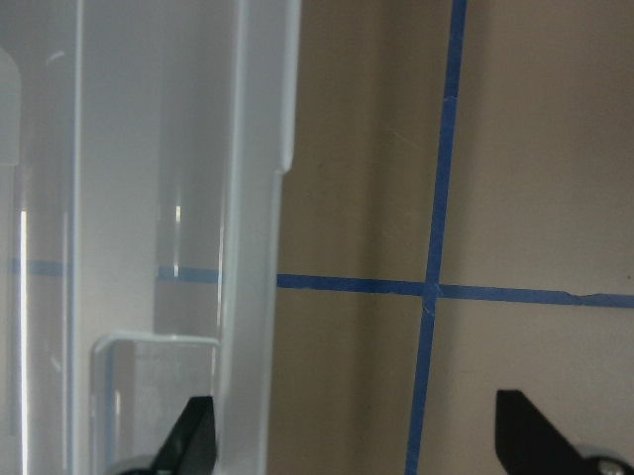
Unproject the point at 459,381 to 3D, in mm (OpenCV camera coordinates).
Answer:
(105, 108, 346)

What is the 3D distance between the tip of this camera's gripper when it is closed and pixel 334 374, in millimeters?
185

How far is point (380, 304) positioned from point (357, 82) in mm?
157

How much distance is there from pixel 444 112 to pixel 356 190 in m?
0.082

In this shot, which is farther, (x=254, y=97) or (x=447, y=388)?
(x=447, y=388)

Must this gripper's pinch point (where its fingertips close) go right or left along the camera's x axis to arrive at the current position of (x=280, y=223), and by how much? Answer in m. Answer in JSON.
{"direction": "left", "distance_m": 0.039}

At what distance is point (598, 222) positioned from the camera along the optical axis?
337 millimetres

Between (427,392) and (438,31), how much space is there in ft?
0.851

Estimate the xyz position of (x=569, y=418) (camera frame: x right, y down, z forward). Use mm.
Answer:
(193, 140, 355)

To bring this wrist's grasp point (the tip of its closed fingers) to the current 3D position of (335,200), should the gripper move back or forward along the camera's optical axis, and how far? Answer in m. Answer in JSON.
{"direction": "forward", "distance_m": 0.164}

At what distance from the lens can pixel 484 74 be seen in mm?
319

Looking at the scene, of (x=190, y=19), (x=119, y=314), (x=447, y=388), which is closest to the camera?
(x=190, y=19)

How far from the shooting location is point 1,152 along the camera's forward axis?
0.306 metres

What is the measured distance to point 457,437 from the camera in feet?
1.154

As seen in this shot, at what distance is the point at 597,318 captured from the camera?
34.6 cm

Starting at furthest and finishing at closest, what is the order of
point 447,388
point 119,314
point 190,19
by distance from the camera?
point 447,388 > point 119,314 > point 190,19

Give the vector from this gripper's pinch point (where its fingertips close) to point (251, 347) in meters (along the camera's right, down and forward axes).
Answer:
(-0.061, 0.022, 0.173)

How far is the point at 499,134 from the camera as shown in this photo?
12.79 inches

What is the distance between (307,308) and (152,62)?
0.198 metres

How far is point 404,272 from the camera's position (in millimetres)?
334

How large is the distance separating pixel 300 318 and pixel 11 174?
0.219 metres

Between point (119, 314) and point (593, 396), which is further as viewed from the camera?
point (593, 396)

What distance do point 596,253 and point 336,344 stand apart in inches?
8.03

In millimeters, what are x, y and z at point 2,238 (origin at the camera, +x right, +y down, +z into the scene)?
(-216, 1, 313)

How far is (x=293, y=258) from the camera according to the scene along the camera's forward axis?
328 millimetres

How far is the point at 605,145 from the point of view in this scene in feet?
1.083
